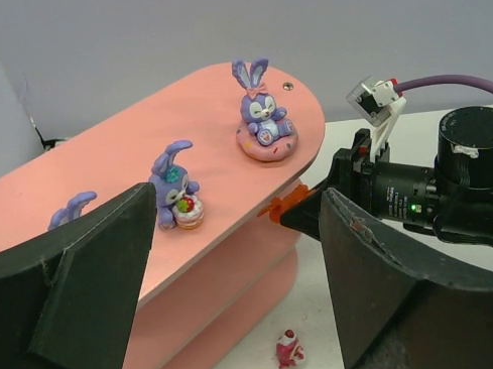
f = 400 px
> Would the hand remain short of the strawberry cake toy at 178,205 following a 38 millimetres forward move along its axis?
Yes.
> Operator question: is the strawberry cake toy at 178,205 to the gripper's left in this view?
Yes.
